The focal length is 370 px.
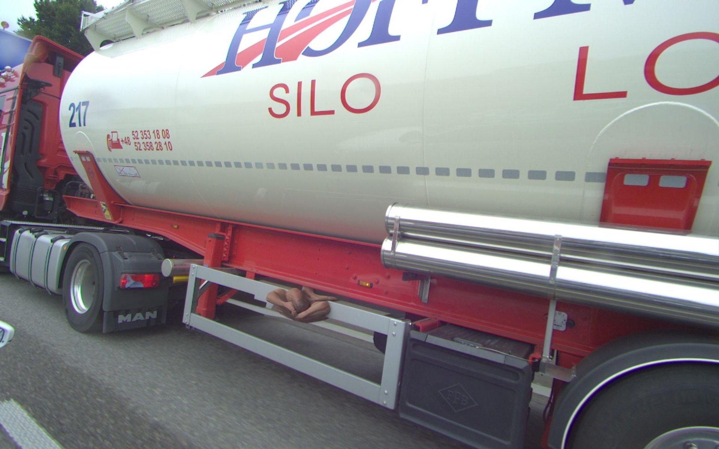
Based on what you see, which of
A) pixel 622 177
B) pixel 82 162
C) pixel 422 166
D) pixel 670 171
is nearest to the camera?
pixel 670 171

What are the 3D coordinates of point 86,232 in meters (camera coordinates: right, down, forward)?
(-4.19, -0.03, 5.63)

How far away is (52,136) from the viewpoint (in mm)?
5543

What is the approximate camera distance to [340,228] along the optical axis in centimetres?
303

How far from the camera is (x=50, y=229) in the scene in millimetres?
5377

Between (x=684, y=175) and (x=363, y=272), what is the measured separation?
77.6 inches

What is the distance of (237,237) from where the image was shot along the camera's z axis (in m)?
3.66

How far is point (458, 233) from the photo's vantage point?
239 centimetres

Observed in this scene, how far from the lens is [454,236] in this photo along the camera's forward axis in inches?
97.3

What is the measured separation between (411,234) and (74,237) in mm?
4965

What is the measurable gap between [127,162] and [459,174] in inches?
144

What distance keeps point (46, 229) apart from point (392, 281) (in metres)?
5.43

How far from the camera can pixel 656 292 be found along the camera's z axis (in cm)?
149

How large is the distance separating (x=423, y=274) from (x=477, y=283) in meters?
0.38

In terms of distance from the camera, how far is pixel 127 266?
144 inches

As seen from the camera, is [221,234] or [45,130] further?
[45,130]

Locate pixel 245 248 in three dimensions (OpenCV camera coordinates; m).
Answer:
(-1.13, 0.13, 3.59)

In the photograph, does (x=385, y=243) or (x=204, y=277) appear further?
(x=204, y=277)

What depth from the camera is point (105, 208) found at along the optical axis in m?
5.10

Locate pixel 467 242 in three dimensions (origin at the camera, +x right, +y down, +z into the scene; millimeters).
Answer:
(710, 50, 2470)

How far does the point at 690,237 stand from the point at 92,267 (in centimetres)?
505

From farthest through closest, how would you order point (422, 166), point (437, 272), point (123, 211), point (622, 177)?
1. point (123, 211)
2. point (437, 272)
3. point (422, 166)
4. point (622, 177)

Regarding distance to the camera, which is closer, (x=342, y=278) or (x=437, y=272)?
(x=437, y=272)
